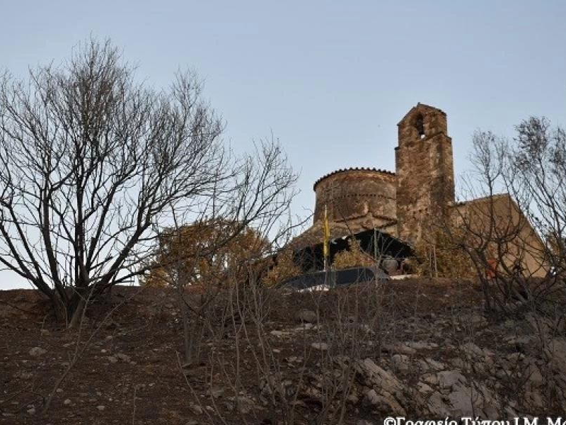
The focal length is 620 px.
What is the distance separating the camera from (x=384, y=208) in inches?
1116

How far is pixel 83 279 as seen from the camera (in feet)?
26.5

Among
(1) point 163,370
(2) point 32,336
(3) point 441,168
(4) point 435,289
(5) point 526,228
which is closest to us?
(1) point 163,370

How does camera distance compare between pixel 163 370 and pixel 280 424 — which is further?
pixel 163 370

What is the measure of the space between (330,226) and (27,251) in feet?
53.3

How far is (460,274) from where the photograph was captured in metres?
13.6

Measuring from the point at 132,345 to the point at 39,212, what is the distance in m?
2.31

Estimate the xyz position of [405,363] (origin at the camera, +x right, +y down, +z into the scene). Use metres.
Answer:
(1.27, 1.57, 6.50)

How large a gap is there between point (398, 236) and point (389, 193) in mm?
8782

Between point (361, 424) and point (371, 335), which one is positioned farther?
point (371, 335)

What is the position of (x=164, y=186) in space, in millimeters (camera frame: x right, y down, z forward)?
(-1704, -371, 8867)

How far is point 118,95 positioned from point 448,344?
5.67m

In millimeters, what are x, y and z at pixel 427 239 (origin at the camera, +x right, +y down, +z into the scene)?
(3563, 654, 15433)

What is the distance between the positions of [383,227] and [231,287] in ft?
63.4

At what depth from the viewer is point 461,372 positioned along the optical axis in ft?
21.0

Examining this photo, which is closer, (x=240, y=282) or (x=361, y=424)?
(x=361, y=424)

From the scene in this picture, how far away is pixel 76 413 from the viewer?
16.6ft

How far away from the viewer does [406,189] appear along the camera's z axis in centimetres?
2146

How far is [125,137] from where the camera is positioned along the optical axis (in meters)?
8.79

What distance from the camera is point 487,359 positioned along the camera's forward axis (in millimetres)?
6734

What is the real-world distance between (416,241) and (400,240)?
852 millimetres

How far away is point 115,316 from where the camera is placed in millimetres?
8594

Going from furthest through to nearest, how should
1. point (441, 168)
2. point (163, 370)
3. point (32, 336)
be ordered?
point (441, 168) → point (32, 336) → point (163, 370)
